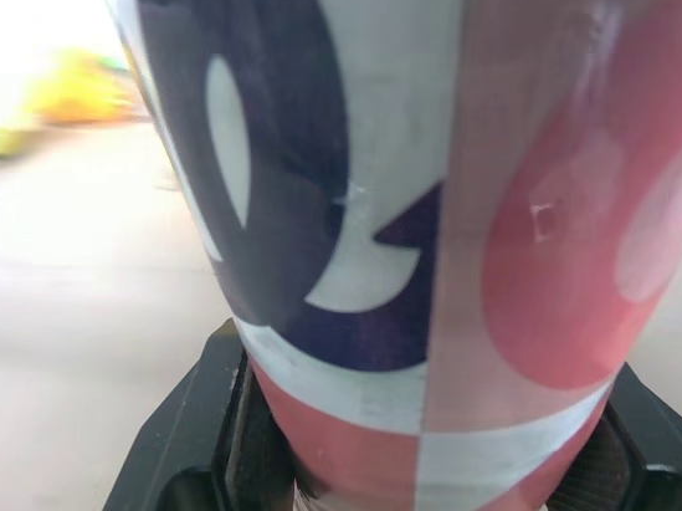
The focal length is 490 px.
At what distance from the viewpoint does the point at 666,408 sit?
0.06 metres

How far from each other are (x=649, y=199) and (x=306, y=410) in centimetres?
4.1

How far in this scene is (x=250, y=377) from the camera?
0.214 ft

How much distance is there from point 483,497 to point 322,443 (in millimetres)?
20

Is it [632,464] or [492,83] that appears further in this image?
[632,464]

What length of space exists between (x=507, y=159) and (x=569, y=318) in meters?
0.02

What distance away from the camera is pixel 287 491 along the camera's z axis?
0.07m

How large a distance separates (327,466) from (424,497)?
0.49 inches

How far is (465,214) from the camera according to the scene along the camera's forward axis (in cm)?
3.7

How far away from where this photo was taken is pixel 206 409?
60 millimetres

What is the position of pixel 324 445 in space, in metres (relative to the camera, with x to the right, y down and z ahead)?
(-0.002, 0.023, 0.057)

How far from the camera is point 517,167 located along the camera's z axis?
35 millimetres

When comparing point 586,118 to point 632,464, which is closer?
point 586,118

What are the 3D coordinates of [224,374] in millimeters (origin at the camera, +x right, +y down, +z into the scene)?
(-16, 16, 65)

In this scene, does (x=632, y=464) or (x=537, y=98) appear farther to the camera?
(x=632, y=464)

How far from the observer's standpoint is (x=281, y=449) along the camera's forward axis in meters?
0.07

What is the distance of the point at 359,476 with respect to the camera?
0.06 m

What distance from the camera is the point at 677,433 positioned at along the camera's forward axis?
2.31 inches

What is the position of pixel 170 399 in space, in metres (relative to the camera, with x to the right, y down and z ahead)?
(-0.022, 0.019, 0.063)
